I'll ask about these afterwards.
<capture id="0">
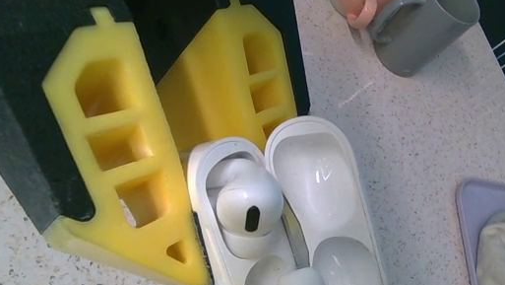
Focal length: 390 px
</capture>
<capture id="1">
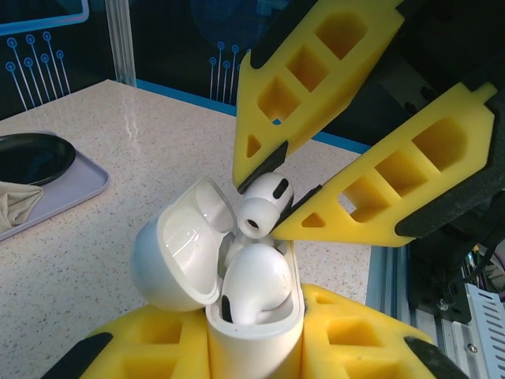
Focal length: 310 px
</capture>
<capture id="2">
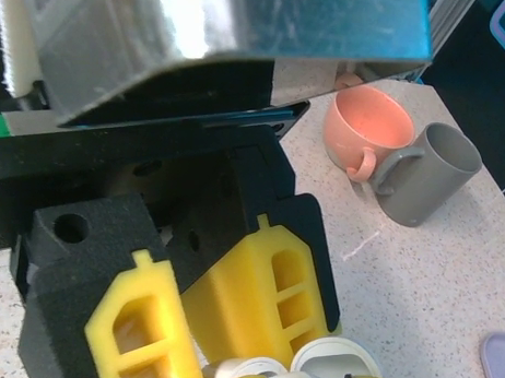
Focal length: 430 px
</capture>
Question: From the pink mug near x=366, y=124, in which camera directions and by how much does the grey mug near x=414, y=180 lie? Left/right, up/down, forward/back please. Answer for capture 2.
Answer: 0.04 meters to the right, then 0.09 meters down, then 0.09 meters back

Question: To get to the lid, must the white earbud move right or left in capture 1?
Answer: left

